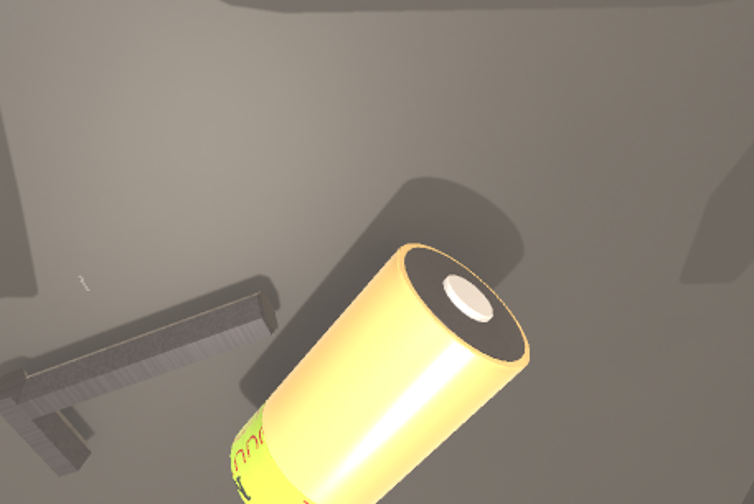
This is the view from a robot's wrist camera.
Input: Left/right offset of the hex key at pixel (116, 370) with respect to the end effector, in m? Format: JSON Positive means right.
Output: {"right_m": -0.039}
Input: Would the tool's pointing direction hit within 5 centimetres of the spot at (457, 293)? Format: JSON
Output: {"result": true}
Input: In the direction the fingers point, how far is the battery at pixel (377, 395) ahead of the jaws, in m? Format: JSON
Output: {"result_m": 0.014}
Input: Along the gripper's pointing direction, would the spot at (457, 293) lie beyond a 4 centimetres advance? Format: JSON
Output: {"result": false}
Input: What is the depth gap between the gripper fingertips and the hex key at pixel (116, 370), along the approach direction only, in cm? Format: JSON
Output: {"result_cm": 2.9}
